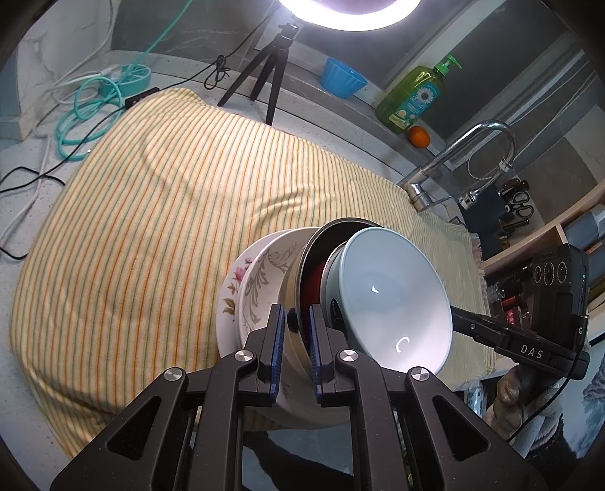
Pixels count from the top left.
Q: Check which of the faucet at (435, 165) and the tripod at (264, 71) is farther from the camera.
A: the faucet
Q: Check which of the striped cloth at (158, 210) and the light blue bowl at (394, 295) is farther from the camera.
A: the striped cloth
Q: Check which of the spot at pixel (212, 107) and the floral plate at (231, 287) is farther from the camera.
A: the spot at pixel (212, 107)
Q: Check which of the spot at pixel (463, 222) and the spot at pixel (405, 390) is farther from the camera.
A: the spot at pixel (463, 222)
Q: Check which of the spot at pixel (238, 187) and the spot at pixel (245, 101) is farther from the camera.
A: the spot at pixel (245, 101)
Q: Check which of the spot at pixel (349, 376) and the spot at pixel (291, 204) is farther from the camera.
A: the spot at pixel (291, 204)
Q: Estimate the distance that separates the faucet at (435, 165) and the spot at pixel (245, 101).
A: 428mm
